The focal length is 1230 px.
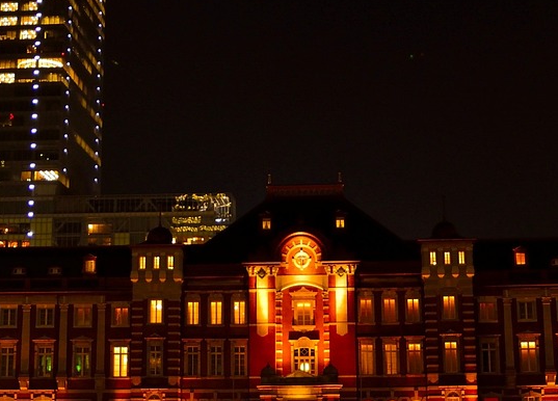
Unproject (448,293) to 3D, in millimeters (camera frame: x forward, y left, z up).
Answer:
(78370, -10730, -5864)

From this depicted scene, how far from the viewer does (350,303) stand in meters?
78.9

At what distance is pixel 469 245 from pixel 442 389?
910 centimetres

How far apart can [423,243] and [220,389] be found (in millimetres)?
15903

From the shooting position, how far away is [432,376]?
77473 mm

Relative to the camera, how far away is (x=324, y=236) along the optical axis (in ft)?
261

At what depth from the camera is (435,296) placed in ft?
257

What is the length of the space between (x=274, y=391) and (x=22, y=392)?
16.6 meters

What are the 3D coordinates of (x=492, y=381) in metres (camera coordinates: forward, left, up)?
(78.01, -13.35, -11.32)

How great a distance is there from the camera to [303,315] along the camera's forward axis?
79.1 m

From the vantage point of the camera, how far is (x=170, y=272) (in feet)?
264

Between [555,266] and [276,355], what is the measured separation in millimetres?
18782

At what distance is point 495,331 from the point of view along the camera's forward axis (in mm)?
78760

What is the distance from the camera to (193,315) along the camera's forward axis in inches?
3157

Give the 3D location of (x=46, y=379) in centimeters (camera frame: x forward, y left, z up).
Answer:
(8074, 1509, -1158)

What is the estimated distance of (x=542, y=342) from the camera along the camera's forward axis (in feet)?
257

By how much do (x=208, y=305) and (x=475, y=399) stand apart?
704 inches

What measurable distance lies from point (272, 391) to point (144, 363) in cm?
858
